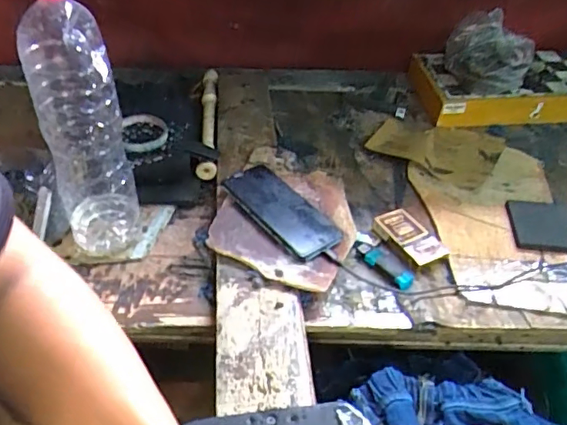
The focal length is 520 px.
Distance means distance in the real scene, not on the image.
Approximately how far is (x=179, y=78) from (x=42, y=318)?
2.574 feet

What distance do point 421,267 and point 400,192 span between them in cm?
16.1

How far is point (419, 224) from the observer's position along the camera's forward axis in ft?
2.315

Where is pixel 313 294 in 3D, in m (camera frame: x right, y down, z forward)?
(0.035, 0.097, 0.613)

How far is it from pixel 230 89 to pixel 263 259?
441 millimetres

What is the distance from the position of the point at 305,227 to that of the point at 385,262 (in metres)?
0.112

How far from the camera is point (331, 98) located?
970 millimetres

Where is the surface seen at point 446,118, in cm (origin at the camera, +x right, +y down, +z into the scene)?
(28.8, -16.7, 91.6)

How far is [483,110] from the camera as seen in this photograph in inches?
36.35

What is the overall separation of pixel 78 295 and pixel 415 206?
51.2 cm

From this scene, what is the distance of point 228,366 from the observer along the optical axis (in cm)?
52.1

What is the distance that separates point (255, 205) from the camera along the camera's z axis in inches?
26.50

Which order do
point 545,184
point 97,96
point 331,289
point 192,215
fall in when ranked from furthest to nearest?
point 545,184 → point 192,215 → point 331,289 → point 97,96

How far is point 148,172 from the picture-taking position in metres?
0.740

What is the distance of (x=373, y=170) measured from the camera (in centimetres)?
82.4

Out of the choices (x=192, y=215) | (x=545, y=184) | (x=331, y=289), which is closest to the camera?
(x=331, y=289)

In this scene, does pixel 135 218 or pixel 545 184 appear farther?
pixel 545 184

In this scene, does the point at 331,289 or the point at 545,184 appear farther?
the point at 545,184

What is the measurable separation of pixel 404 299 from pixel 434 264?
77 millimetres

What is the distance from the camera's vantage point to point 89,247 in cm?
65.0

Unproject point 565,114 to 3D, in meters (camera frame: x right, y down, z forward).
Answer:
(0.515, -0.179, 0.945)

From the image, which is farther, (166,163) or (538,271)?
(166,163)

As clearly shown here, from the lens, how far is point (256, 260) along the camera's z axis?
2.019 ft
